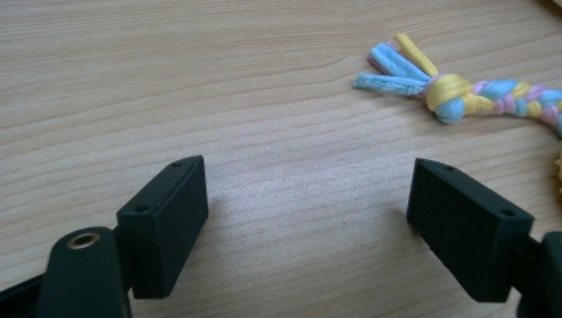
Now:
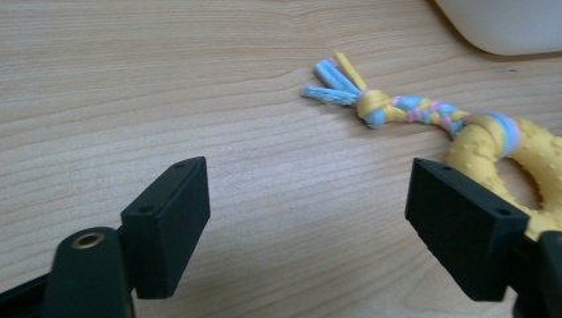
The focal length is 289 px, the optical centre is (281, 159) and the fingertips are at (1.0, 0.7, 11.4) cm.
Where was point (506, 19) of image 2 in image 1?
out of view
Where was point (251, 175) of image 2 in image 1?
[294, 181]
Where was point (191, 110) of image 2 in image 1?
[225, 106]
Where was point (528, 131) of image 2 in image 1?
out of view
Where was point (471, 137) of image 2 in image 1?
out of view
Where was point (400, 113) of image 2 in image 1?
[487, 102]
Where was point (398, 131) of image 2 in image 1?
[481, 127]
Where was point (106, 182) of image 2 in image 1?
[129, 186]
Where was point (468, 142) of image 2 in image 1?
out of view
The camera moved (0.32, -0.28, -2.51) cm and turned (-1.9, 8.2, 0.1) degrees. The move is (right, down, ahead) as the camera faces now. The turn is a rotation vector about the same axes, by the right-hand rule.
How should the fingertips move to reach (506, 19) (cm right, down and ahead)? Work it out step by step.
In image 1: out of view, so can't triangulate
Depth by eye: about 17.1 cm
Right of the camera: about 13.5 cm
Down from the camera: about -8.4 cm
Offset = (right, down, depth) - fingertips = (13.5, -8.4, 17.1) - (1.0, 0.7, 11.4) = (12.5, -9.1, 5.7) cm
Is that point where the fingertips would close? no
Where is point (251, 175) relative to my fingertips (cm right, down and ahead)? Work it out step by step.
In image 1: (294, 181)
Lens distortion: small
Without the rotation = (294, 181) rotated by (1.9, -8.2, -0.1) degrees = (253, 171)
Disparity in y = 171 - 175 = -4 px, too small to triangulate
Depth by eye: about 13.6 cm
Right of the camera = (x - centre x) * depth / focal length = (251 - 281) * 13.6 / 289 = -1.4 cm
Down from the camera = (y - centre y) * depth / focal length = (175 - 159) * 13.6 / 289 = 0.8 cm
Offset = (right, down, depth) - fingertips = (-1.4, 0.8, 13.6) - (1.0, 0.7, 11.4) = (-2.4, 0.1, 2.2) cm
Is that point where the fingertips would close? no
